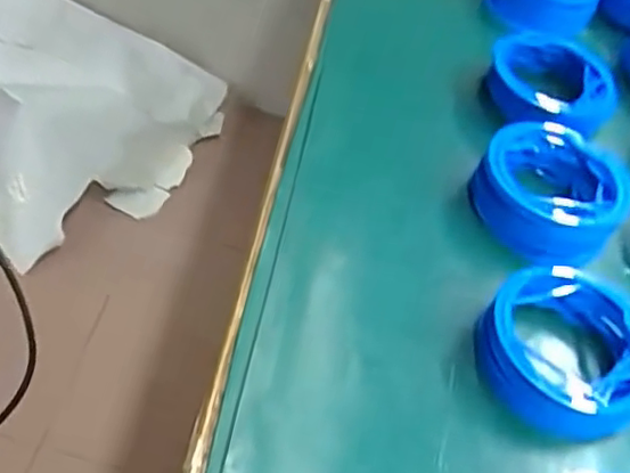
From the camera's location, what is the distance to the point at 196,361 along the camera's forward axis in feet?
4.491

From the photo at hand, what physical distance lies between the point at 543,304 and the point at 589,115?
19.2 cm

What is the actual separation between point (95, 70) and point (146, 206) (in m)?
0.282

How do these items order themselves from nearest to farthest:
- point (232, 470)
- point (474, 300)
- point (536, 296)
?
point (232, 470)
point (536, 296)
point (474, 300)

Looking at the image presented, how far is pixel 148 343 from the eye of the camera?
1.366m

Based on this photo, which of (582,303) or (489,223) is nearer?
(582,303)

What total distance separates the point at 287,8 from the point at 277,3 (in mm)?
25

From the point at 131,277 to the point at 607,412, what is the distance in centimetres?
112.8

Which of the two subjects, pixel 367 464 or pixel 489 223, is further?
pixel 489 223

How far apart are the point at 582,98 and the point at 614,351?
0.704 feet

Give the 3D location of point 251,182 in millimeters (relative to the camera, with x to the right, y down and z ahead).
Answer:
(-147, -119, 1538)

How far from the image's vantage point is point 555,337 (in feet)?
1.511

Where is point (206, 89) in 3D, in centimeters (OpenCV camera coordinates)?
(-23.7, -31.6, 148.1)

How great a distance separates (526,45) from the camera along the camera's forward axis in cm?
60.5

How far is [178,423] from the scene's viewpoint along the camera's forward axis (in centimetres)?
133.9

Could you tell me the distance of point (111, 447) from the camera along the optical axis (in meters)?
1.304

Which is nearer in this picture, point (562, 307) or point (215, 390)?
point (215, 390)

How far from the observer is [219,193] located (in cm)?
154.4

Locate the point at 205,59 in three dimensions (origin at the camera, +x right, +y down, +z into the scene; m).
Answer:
(-0.276, -0.436, 1.704)

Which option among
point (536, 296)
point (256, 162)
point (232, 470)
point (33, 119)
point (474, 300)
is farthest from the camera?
point (256, 162)

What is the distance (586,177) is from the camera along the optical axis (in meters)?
0.512

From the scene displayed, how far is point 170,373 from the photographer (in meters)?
1.363

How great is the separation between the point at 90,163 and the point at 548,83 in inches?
37.05
